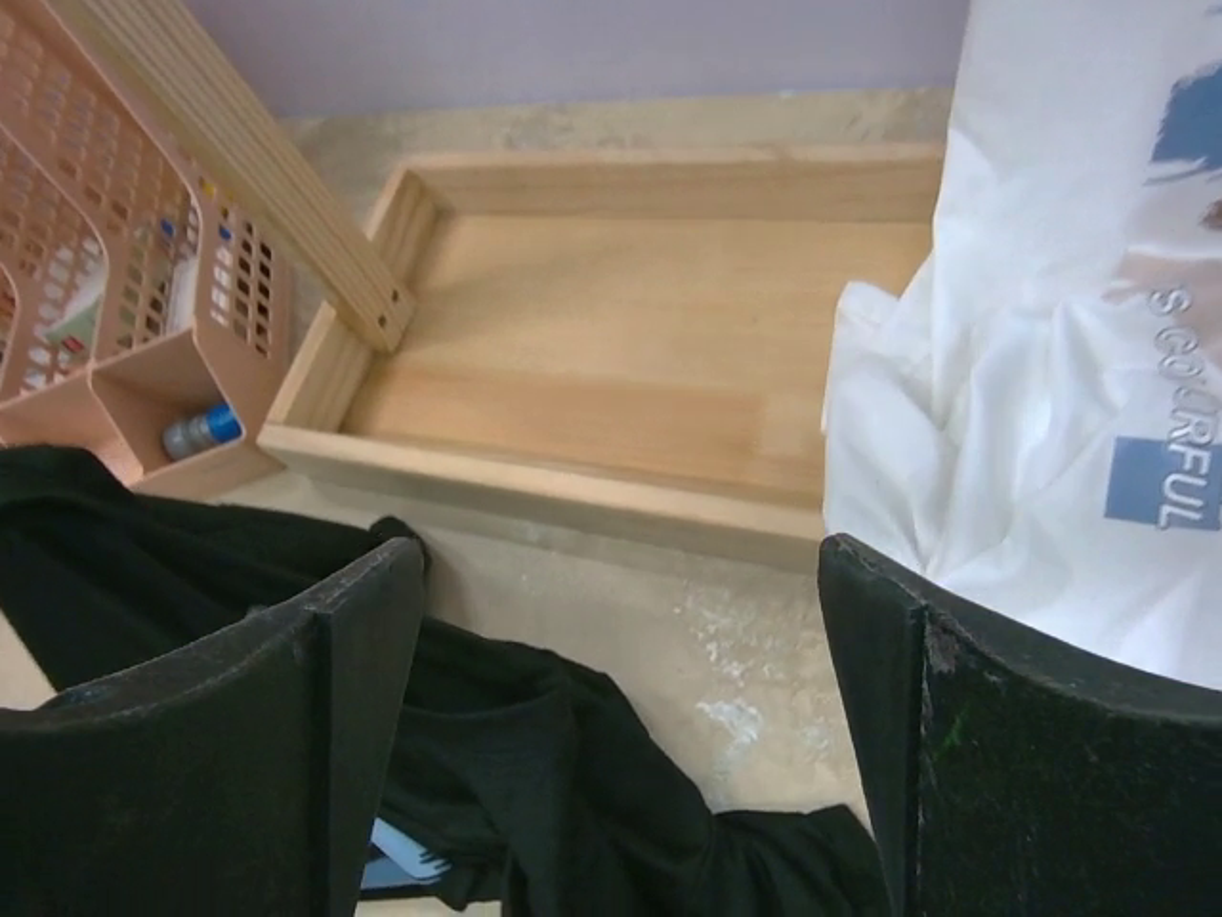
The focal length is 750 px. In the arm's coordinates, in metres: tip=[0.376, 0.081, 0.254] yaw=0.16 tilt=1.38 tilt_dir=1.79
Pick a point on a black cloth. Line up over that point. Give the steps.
Black cloth: pixel (527, 774)
Spot straight below the gripper: (779, 726)
Error right in the picture ≈ -0.080 m
Error up in the picture ≈ -0.028 m
Picture right, in the arm's axes = (cos(yaw), sin(yaw)) = (cos(0.16), sin(0.16)) = (0.987, 0.159)
Picture up, in the arm's axes = (-sin(yaw), cos(yaw)) = (-0.159, 0.987)
Move = error right * picture right + error up * picture up = -0.080 * (0.987, 0.159) + (-0.028) * (-0.159, 0.987) = (-0.075, -0.040) m
New position = tip + move = (0.376, 0.081) + (-0.075, -0.040) = (0.301, 0.041) m
Distance to move = sqrt((-0.075)^2 + (-0.040)^2) = 0.085 m
Lined up before the move (within 0.02 m)? 0.085 >= 0.02, so no
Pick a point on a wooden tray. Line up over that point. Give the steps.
Wooden tray: pixel (608, 367)
Spot straight below the gripper: (779, 726)
Error right in the picture ≈ -0.082 m
Error up in the picture ≈ 0.214 m
Picture right, in the arm's axes = (cos(yaw), sin(yaw)) = (cos(0.16), sin(0.16)) = (0.987, 0.159)
Picture up, in the arm's axes = (-sin(yaw), cos(yaw)) = (-0.159, 0.987)
Move = error right * picture right + error up * picture up = -0.082 * (0.987, 0.159) + 0.214 * (-0.159, 0.987) = (-0.115, 0.198) m
New position = tip + move = (0.376, 0.081) + (-0.115, 0.198) = (0.261, 0.279) m
Distance to move = sqrt((-0.115)^2 + 0.198^2) = 0.229 m
Lined up before the move (within 0.02 m)? 0.229 >= 0.02, so no
